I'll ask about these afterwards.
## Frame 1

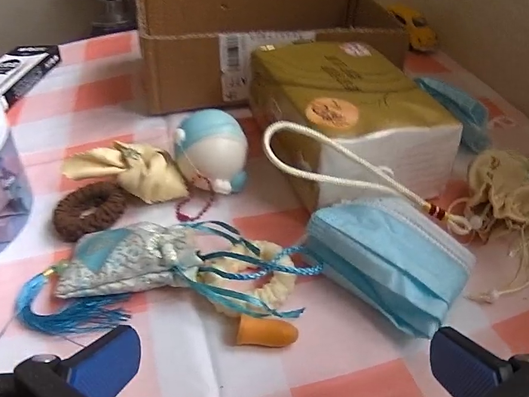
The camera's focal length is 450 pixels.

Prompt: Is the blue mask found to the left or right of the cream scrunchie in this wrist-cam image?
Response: Right

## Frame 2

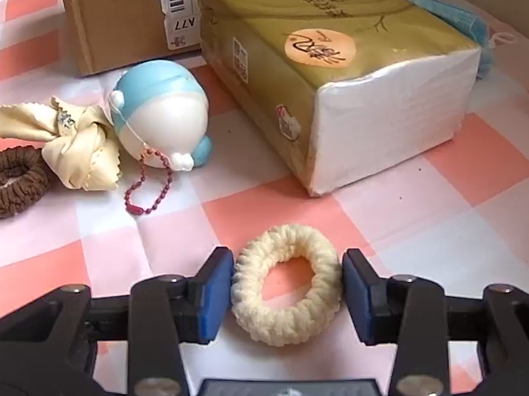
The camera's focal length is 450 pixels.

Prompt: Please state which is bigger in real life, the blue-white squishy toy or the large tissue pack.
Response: The large tissue pack

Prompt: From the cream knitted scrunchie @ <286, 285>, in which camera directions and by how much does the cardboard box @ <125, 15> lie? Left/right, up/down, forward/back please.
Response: Left: 9.7 centimeters, then up: 13.1 centimeters, then forward: 9.1 centimeters

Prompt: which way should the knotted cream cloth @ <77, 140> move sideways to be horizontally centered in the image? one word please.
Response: Right

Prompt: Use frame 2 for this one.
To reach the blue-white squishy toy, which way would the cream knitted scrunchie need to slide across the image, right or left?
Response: Left

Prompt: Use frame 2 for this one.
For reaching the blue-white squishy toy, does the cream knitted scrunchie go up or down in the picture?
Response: Up

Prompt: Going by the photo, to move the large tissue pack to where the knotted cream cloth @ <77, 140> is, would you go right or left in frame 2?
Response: Left

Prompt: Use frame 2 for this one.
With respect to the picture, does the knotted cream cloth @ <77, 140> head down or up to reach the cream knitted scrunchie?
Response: Down

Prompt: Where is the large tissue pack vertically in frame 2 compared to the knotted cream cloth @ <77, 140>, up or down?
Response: Up

